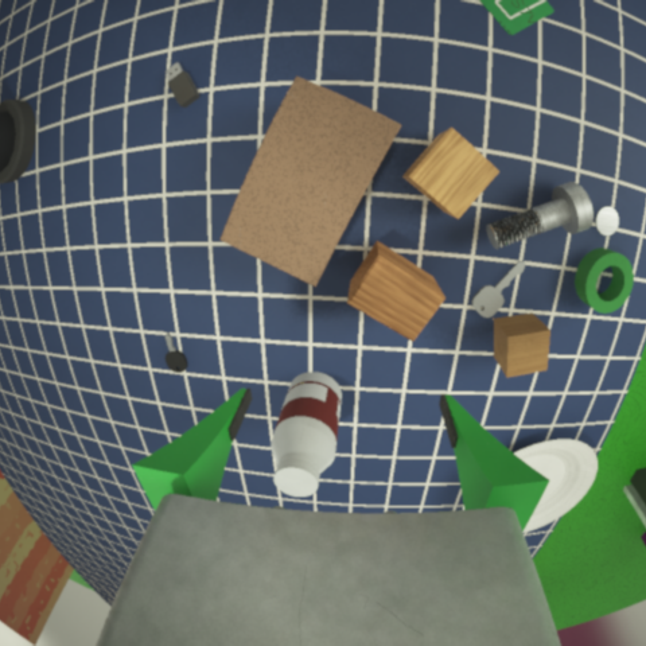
Closer to the TCP: the cube at [521, 345] or the box at [307, 179]?
Answer:
Checking the cube at [521, 345] against the box at [307, 179], the one nearer my gripper is the box.
How much further along its pointing direction must the tool tip go to reach the level of the key at [175, 357], in inches?
Answer:
Only counting the approach direction, the key at [175, 357] is forward of the fingertip plane by 4.6 inches.
Fingertips to the bolt at [545, 217]: how far, in inches?
Answer:
The bolt at [545, 217] sits 7.3 inches from the gripper's fingertips.
How much should the claw move across and up or down to aim at the block at [395, 292], in inches?
Answer:
To aim the arm at the block at [395, 292], jog it 1.1 inches to the right and 1.3 inches up.
What two moves in the plane perpendicular to the gripper's axis would put the TCP in line with the key at [493, 294], in inches?
Answer:
The end effector points straight at the key at [493, 294] after shifting 4.5 inches to the right and 0.6 inches up.
Relative to the gripper's current aim, how far over and up or down is the block at [451, 172], in inches?
Answer:
Getting the TCP in line with the block at [451, 172] takes 2.5 inches to the right and 4.3 inches up.
what in-plane offset gets the end effector aligned with the bottle at [306, 434] in the wrist cam view
In inches, please.
Answer:
Getting the TCP in line with the bottle at [306, 434] takes 1.2 inches to the left and 2.4 inches down.
Is the point at [489, 326] within 2 inches of the gripper's line of approach? Write 1 for yes and 0 for no.
Answer:
0
